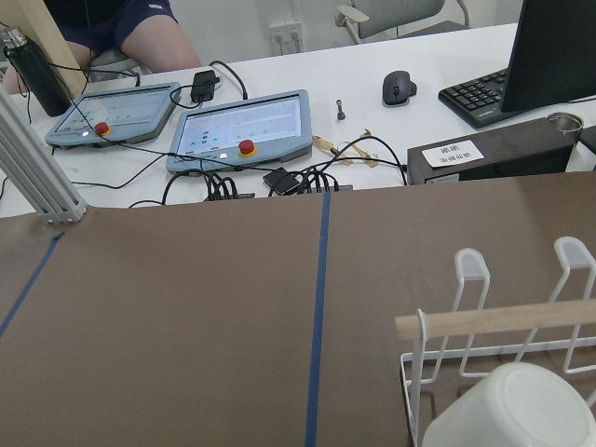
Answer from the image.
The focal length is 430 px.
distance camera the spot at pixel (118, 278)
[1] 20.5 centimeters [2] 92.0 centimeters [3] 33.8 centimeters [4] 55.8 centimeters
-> 4
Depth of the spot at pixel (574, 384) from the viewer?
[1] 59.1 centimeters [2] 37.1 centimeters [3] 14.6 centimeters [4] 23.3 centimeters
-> 2
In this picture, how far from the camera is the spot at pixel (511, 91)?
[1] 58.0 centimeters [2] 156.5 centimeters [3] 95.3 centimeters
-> 1
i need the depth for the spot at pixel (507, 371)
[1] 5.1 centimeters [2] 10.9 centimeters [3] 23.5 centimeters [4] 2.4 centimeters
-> 3
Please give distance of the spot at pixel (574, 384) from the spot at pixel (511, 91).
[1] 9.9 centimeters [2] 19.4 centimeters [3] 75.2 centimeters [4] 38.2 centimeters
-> 4
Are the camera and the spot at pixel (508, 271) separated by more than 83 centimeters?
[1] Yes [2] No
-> 2
